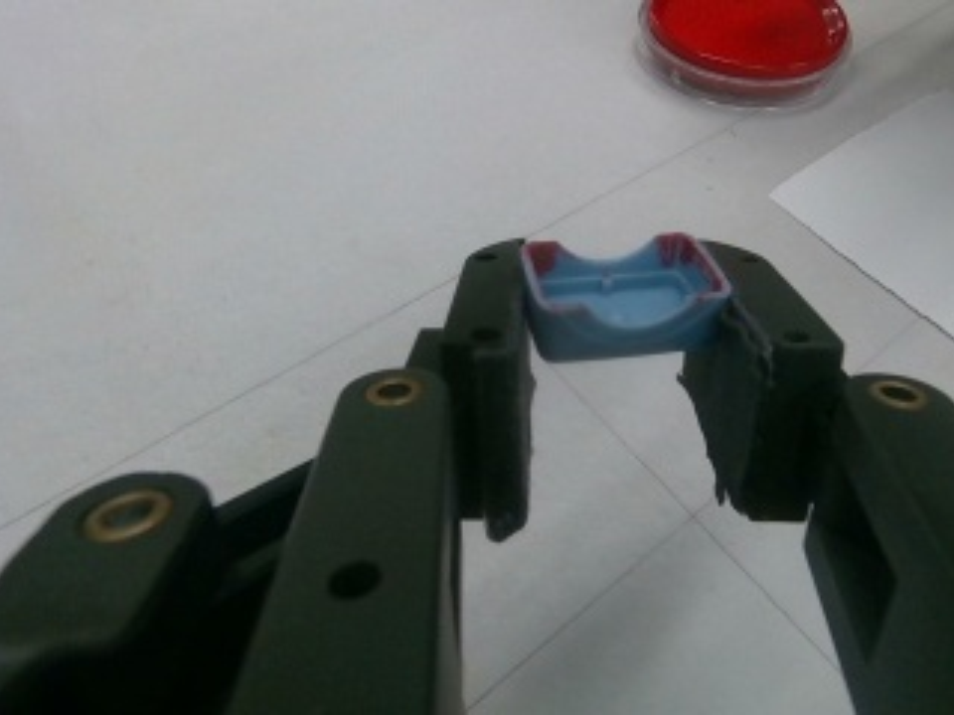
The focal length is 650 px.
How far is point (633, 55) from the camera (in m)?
0.248
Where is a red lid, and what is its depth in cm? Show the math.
Position in the image: (749, 37)
Edge pixels: (657, 40), (845, 40)
Size in the image = 845 - 657 = 188 px
Physical size ≈ 7.0 cm
Distance = focal length · physical size / size in the image = 650 · 7.0 / 188 = 24.2 cm
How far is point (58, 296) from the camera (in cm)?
17.2
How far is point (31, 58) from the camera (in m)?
0.233
